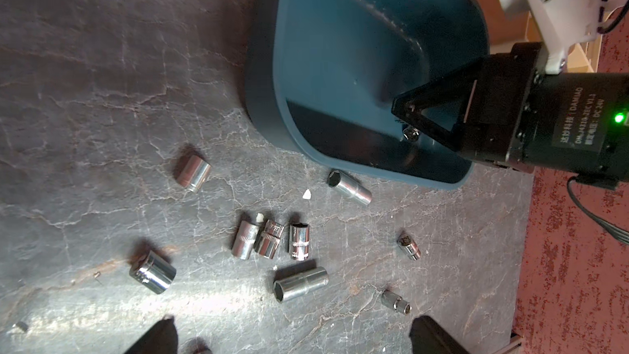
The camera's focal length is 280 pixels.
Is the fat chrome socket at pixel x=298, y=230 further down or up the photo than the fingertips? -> Up.
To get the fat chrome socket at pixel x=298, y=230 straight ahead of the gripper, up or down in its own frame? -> Down.
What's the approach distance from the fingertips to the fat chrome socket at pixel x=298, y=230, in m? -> Approximately 0.118 metres.
